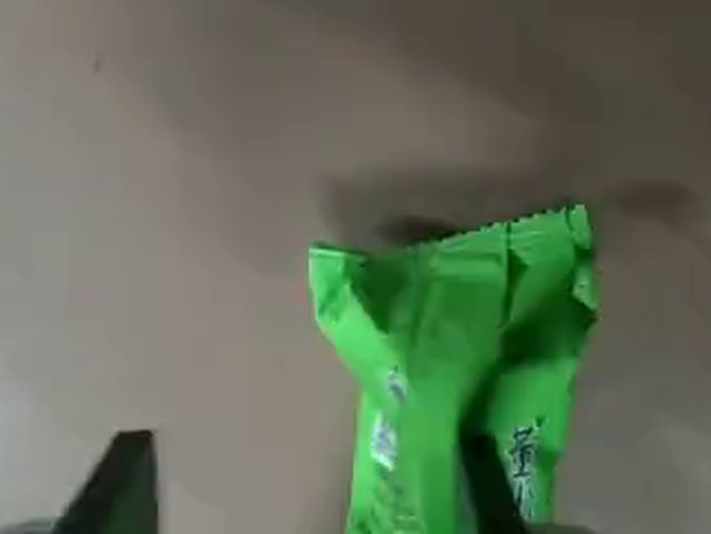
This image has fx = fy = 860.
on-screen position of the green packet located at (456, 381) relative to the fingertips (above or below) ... above
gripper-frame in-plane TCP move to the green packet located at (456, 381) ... 2.7 centimeters right, then 1.5 centimeters up
